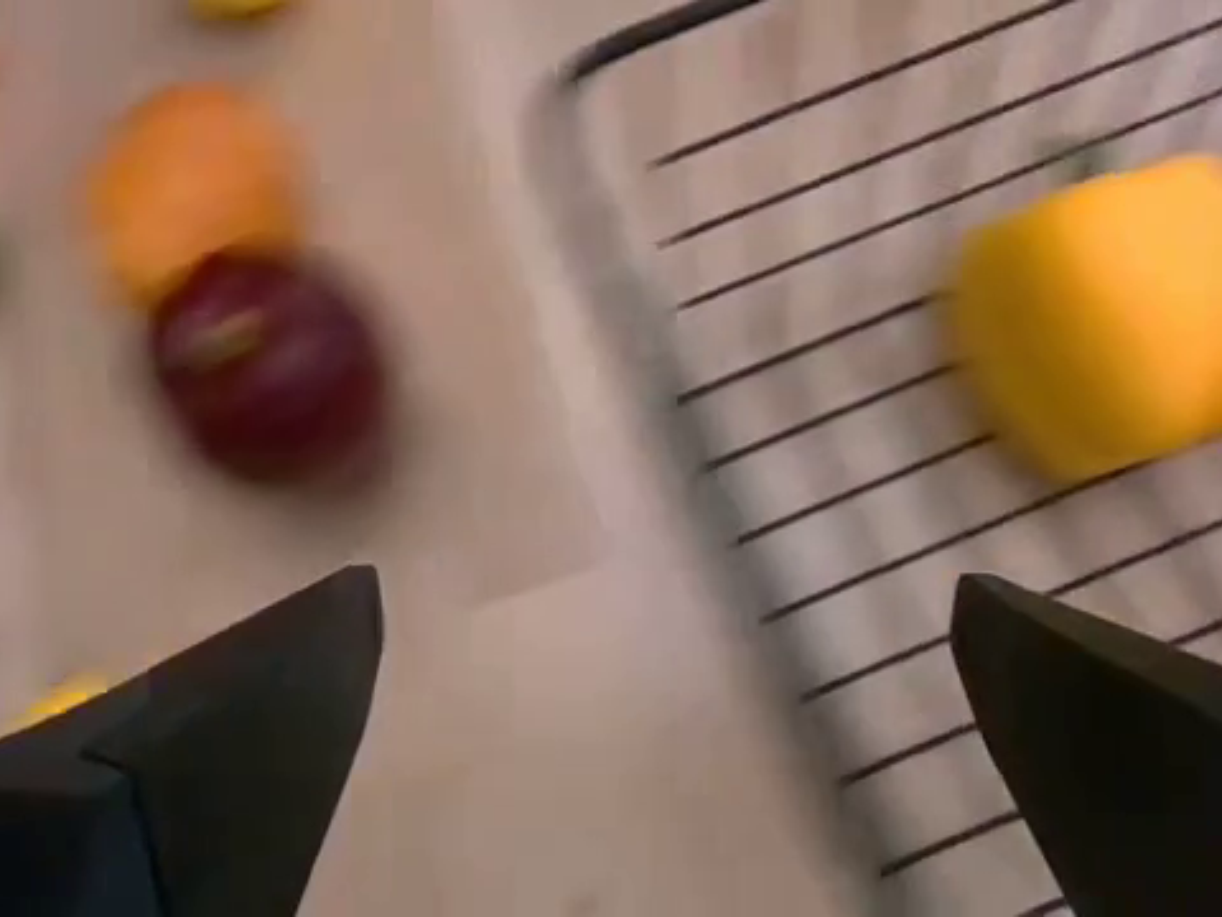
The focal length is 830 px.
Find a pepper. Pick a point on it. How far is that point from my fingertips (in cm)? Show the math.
Where the fingertips would meet: at (683, 602), depth ≈ 10.9 cm
Pepper: at (1131, 306), depth ≈ 20.5 cm
Forward = object depth - fingertip depth = 20.5 - 10.9 = 9.6 cm
Right of the fingertips ≈ 12.2 cm
Down from the fingertips ≈ -5.7 cm
Total distance = √(forward² + right² + down²) = √(9.6² + 12.2² + (-5.7)²) = 16.5 cm
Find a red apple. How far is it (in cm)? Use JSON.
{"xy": [268, 370], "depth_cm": 20.7}
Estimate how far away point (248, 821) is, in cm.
7.3
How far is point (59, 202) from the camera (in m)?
0.327
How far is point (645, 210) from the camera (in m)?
0.299
